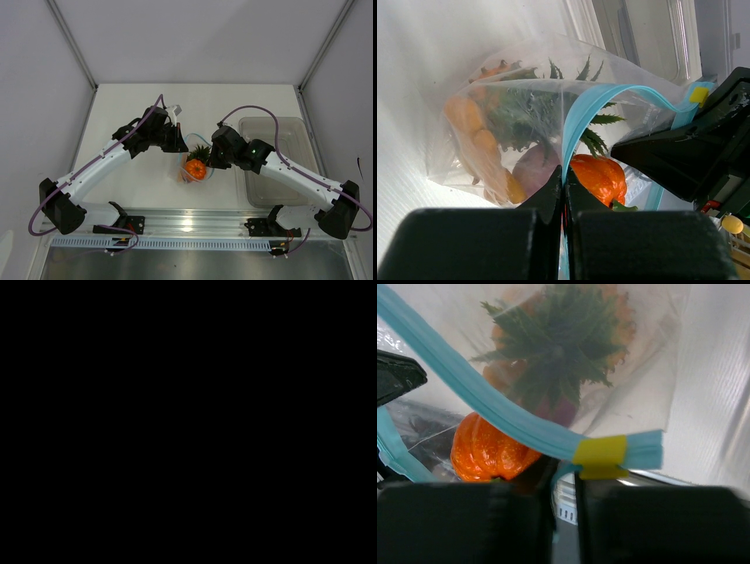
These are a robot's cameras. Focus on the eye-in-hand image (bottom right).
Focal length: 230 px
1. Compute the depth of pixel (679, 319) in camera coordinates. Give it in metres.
Close to 0.243m.
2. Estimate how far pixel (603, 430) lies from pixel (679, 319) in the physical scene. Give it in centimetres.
The distance is about 16.1cm.
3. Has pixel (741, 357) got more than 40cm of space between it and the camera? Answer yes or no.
no
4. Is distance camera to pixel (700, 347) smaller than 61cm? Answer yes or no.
yes
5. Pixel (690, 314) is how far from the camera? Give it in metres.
Estimated at 0.238m.
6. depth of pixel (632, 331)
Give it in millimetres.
262mm.
